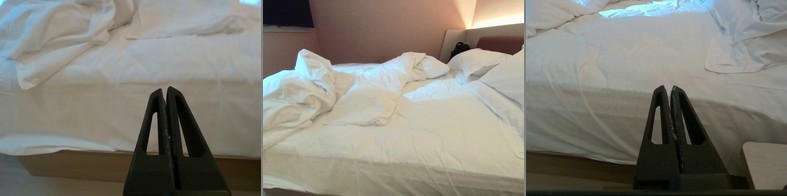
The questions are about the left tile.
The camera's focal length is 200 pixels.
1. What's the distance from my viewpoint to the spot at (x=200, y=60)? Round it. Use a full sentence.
The spot at (x=200, y=60) sits 46cm from the camera.
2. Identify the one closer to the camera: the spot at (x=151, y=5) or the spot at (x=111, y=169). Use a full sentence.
Between the spot at (x=151, y=5) and the spot at (x=111, y=169), the one more in the foreground is the spot at (x=151, y=5).
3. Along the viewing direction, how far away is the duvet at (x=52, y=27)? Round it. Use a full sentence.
The scene depth at the duvet at (x=52, y=27) is 55cm.
